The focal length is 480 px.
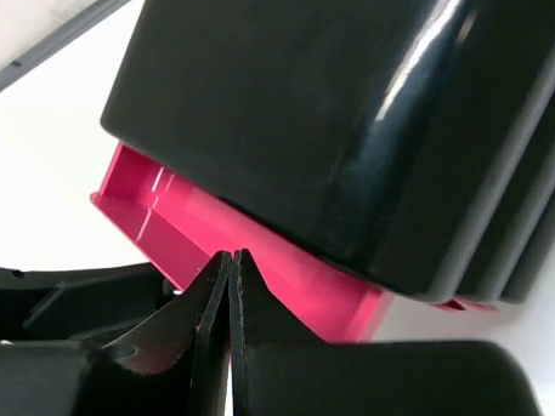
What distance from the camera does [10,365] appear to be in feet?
0.10

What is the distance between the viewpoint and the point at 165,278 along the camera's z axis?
22.3 cm

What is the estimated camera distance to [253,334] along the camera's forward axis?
82 mm

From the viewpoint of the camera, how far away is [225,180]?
172 millimetres

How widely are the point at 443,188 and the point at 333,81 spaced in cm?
4.7

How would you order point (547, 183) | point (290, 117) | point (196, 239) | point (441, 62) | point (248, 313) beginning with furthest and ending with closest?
point (196, 239) > point (547, 183) > point (290, 117) > point (441, 62) > point (248, 313)

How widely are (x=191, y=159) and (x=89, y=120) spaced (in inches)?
18.50

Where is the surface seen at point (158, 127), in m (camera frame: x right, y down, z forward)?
(-0.051, -0.034, 0.202)

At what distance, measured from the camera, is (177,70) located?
0.20 meters

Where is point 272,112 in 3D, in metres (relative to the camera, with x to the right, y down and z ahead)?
(-0.002, -0.033, 0.165)

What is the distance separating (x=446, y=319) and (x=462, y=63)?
0.656 feet

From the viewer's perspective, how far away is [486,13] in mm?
134

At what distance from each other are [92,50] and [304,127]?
564 millimetres

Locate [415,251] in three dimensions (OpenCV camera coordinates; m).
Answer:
(0.040, 0.013, 0.142)

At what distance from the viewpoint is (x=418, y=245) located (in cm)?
14.2

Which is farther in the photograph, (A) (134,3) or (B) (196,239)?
(A) (134,3)

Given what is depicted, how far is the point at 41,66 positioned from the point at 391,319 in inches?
25.98

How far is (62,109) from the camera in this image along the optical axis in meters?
0.65

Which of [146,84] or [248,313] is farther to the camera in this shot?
[146,84]

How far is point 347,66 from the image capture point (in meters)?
0.15

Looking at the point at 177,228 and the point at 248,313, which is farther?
the point at 177,228

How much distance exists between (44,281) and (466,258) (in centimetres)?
16.6

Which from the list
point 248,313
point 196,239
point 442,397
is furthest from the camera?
point 196,239
